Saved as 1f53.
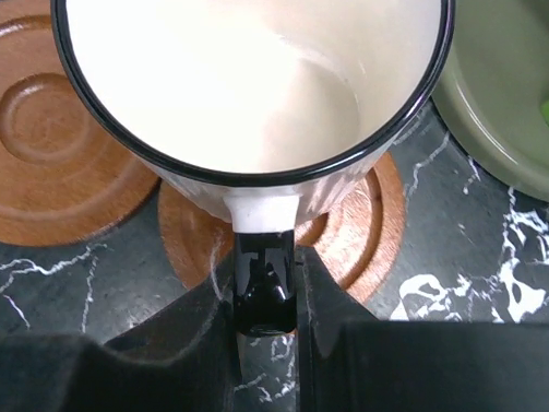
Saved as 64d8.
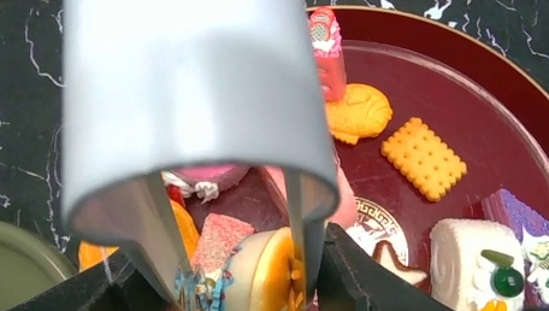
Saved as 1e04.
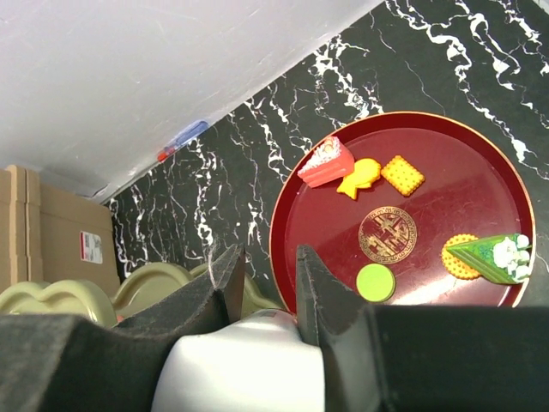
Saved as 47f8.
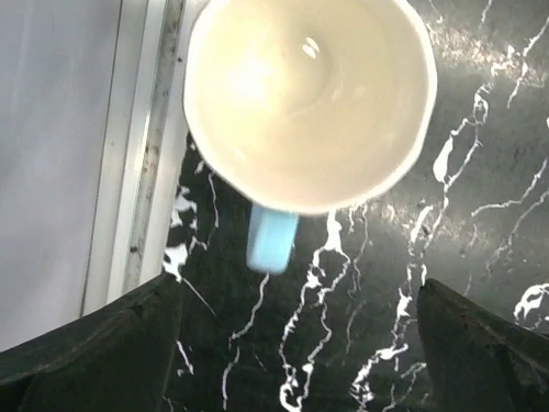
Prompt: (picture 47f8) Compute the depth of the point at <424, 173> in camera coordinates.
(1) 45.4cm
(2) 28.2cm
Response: (2) 28.2cm

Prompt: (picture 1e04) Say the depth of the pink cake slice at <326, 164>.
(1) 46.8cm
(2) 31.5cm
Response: (1) 46.8cm

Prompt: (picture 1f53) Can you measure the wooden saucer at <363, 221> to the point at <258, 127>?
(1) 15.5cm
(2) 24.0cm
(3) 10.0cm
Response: (3) 10.0cm

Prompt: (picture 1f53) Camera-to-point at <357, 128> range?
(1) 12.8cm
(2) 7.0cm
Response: (1) 12.8cm

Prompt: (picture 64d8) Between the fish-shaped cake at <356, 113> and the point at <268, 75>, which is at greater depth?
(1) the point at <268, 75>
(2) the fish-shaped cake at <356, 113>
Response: (2) the fish-shaped cake at <356, 113>

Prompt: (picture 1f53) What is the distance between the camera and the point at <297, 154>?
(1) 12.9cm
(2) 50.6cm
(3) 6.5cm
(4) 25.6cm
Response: (1) 12.9cm

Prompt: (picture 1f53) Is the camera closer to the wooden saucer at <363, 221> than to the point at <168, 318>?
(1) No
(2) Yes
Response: (1) No

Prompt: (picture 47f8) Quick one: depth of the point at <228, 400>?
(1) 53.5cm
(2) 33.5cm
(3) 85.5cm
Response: (2) 33.5cm

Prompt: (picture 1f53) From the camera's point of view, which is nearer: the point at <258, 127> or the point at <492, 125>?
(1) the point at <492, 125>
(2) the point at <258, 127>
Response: (2) the point at <258, 127>

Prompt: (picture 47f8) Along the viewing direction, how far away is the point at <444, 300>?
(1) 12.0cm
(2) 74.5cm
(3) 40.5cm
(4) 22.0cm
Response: (1) 12.0cm

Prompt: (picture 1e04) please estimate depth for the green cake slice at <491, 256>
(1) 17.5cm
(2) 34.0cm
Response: (2) 34.0cm

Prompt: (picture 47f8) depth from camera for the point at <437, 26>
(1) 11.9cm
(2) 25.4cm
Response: (2) 25.4cm

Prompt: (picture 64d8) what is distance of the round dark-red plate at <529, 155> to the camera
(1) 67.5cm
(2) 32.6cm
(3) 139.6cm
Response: (2) 32.6cm

